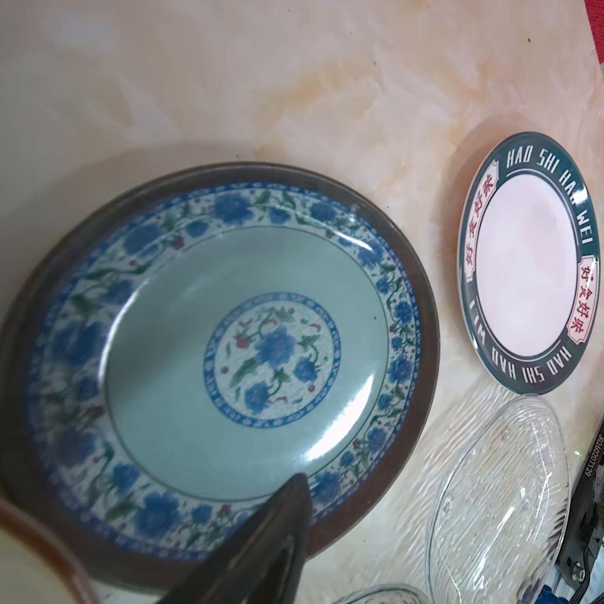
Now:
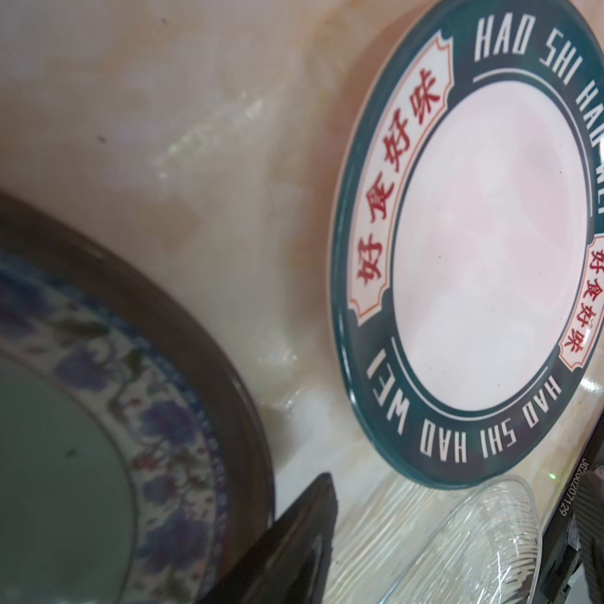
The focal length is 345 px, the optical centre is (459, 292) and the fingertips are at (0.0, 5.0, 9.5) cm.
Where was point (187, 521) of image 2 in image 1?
[404, 360]
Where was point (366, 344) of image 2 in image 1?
[469, 292]
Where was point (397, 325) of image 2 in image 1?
[478, 291]
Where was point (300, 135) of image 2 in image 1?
[439, 204]
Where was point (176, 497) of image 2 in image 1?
[401, 348]
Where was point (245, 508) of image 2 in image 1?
[426, 357]
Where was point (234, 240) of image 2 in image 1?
[419, 245]
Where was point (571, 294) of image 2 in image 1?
[571, 295]
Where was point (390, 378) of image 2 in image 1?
[477, 316]
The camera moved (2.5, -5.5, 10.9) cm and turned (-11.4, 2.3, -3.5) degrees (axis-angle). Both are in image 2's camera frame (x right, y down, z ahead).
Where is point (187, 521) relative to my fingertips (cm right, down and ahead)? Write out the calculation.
In image 1: (404, 360)
Lens distortion: small
Without the rotation = (404, 360) rotated by (11.4, -2.3, 3.5) degrees = (389, 287)
Parallax in y = 287 - 521 = -234 px
Pixels from centre = 287 - 292 = -5 px
Depth = (focal length × move down - pixels from centre × move ahead) / parallax = (345 × (-5.5) - (-5) × 10.9) / (-234) = (-1897.5 - (-54.5)) / (-234) = -1843 / (-234) = 7.9 cm
Right of the camera ≈ -6.2 cm
Down from the camera ≈ 4.9 cm
Offset = (right, down, depth) - fingertips = (-6.2, 4.9, 7.9) - (0.0, 5.0, 9.5) = (-6.2, -0.1, -1.6) cm
Between the fingers? no
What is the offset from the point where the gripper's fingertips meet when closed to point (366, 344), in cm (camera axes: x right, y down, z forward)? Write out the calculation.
In image 1: (469, 292)
Lens distortion: small
Without the rotation = (469, 292) rotated by (11.4, -2.3, 3.5) degrees = (457, 223)
Parallax in y = 223 - 344 = -121 px
Pixels from centre = 223 - 292 = -69 px
Depth = (focal length × move down - pixels from centre × move ahead) / parallax = (345 × (-5.5) - (-69) × 10.9) / (-121) = (-1897.5 - (-752.1)) / (-121) = -1145.4 / (-121) = 9.5 cm
Right of the camera = (x - centre x) × depth / focal length = (366 - 459) × 9.5 / 345 = -2.6 cm
Down from the camera = (y - centre y) × depth / focal length = (344 - 292) × 9.5 / 345 = 1.4 cm
Offset = (right, down, depth) - fingertips = (-2.6, 1.4, 9.5) - (0.0, 5.0, 9.5) = (-2.6, -3.6, 0.0) cm
Between the fingers? no
